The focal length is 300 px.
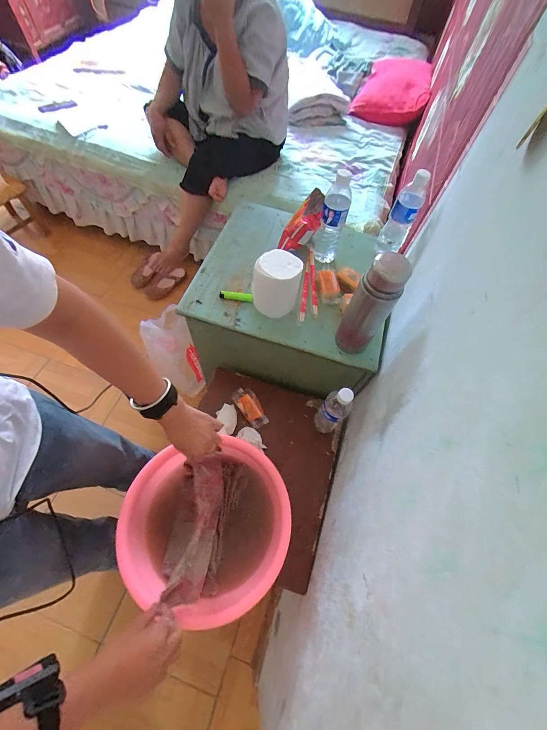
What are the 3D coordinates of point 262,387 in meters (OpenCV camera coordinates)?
(-0.031, 0.067, 0.875)

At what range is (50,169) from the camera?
4.861ft

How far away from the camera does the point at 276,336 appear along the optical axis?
707 millimetres

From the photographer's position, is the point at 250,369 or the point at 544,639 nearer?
the point at 544,639

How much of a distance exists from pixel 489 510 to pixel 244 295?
628 millimetres

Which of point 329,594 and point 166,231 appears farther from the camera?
point 166,231

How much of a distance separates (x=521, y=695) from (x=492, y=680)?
0.023 metres

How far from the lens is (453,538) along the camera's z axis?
0.876 ft

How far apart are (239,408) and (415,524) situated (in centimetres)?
53.7

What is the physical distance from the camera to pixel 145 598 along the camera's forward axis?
54.0cm

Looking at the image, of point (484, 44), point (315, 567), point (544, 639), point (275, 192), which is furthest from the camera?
point (275, 192)

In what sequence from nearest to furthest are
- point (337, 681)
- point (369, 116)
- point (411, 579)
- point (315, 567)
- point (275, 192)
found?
point (411, 579) < point (337, 681) < point (315, 567) < point (275, 192) < point (369, 116)

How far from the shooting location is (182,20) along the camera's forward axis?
3.635 ft

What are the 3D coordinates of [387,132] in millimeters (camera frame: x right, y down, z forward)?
(572, -1169, 1499)

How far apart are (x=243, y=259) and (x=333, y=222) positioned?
25.6 cm

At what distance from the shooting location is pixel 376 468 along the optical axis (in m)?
0.504

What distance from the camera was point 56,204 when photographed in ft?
5.421

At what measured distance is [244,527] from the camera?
0.649 metres

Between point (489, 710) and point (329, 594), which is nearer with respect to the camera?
point (489, 710)

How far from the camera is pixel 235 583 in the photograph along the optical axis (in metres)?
0.589

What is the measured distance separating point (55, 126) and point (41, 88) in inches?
16.77

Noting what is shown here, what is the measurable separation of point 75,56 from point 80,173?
39.78 inches

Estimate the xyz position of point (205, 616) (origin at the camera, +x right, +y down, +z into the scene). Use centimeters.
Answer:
(-11.9, 44.1, 52.2)
